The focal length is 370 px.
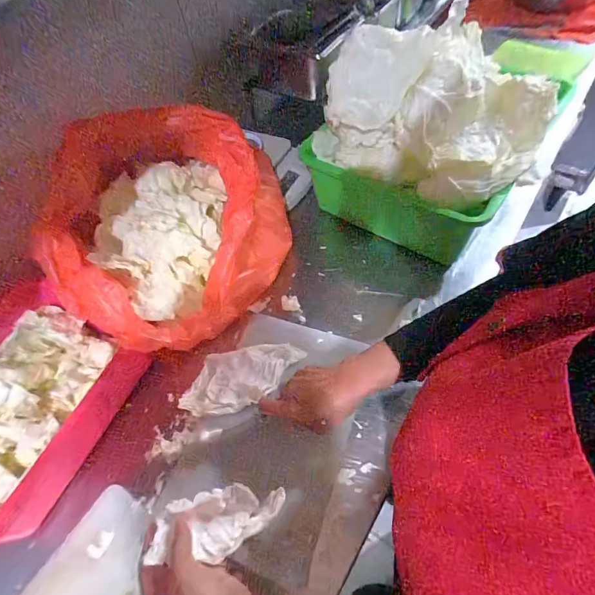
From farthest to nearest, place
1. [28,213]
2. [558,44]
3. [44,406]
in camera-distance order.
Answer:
[558,44] > [28,213] > [44,406]

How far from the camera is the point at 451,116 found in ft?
1.569

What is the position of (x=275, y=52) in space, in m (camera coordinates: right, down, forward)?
(-0.035, -0.391, 0.591)

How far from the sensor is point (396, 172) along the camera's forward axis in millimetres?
540

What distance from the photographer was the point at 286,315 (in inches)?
22.98

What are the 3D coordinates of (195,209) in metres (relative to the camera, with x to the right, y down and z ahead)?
(-0.155, -0.134, 0.565)

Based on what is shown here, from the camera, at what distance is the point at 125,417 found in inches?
19.95

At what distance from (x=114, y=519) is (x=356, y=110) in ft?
1.959

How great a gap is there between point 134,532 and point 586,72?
1.271m

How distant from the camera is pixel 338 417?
41.1cm

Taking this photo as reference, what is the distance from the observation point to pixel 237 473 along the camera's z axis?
1.495 ft

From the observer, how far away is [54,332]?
1.768 feet

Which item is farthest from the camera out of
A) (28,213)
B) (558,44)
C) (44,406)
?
(558,44)

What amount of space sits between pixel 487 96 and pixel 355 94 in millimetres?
174

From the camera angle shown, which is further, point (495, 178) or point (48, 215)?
point (48, 215)

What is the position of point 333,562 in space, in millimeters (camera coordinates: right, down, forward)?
(40, 288, 406)

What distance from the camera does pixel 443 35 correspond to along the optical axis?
451 millimetres

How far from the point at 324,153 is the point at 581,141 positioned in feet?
3.910

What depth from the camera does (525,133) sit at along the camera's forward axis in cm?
51.5

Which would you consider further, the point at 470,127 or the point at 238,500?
the point at 470,127

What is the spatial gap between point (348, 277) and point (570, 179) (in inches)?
55.48

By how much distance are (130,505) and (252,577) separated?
0.170 metres

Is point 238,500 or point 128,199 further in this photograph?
point 128,199
